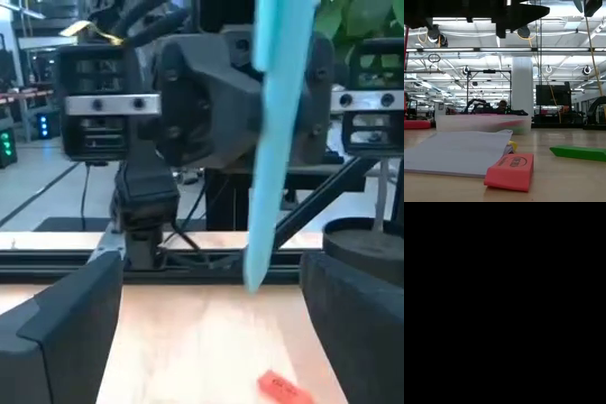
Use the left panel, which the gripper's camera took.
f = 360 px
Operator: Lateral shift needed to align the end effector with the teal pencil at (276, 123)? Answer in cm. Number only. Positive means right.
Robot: 1.8
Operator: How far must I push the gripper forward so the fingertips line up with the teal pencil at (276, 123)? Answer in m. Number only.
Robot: 0.010
